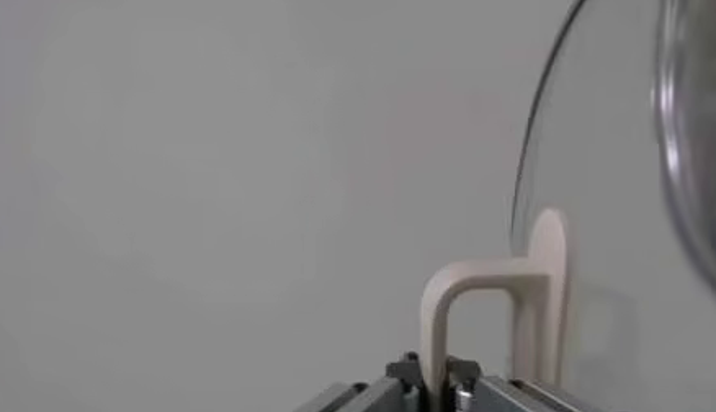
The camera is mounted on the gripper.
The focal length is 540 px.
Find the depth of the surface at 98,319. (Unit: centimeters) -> 62.1
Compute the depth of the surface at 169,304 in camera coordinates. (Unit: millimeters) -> 605
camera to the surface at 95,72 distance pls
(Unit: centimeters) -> 57.0
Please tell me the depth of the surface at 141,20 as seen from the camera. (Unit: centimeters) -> 55.2
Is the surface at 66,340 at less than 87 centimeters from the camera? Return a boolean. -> true
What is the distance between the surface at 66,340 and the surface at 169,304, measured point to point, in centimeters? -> 13.8
